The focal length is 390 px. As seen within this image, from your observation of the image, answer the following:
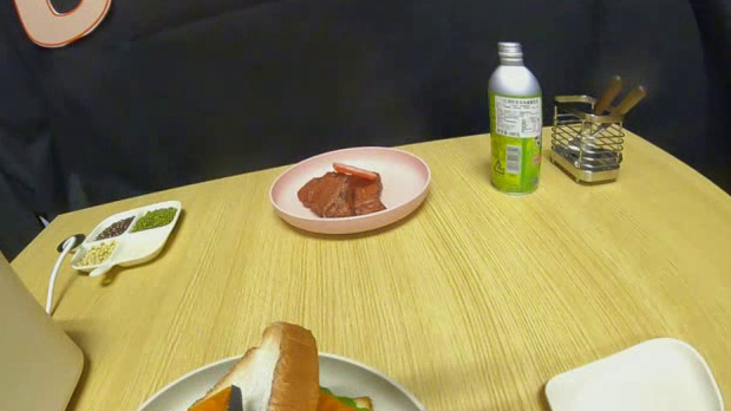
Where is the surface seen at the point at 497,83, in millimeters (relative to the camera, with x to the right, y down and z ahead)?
(161, -162, 415)

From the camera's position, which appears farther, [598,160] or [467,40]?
[467,40]

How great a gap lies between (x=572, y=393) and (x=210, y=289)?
0.35m

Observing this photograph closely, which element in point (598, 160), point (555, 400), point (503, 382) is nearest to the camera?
point (555, 400)

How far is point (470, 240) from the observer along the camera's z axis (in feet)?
1.32

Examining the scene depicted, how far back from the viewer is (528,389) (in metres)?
0.22

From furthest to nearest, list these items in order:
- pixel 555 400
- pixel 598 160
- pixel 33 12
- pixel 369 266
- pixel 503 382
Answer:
pixel 33 12, pixel 598 160, pixel 369 266, pixel 503 382, pixel 555 400

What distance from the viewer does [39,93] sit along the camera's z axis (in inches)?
25.30

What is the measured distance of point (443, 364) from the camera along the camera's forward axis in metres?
0.25

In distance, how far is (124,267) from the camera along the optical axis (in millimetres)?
424

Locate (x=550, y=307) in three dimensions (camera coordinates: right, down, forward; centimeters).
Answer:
(16.2, 9.2, 29.2)

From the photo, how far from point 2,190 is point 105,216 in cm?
46.4

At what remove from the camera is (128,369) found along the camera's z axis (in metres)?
0.26

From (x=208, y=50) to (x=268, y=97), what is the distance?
158mm

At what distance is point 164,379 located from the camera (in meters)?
0.25

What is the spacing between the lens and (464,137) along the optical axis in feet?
2.31

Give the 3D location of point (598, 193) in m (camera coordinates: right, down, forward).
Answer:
(0.317, -0.026, 0.452)

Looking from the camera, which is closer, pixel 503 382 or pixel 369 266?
pixel 503 382

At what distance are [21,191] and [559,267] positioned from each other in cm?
115.4

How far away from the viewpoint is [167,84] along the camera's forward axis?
663 millimetres

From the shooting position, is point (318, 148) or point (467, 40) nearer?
point (467, 40)

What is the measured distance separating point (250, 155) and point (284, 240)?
14.82 inches

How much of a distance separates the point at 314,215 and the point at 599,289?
0.34 meters
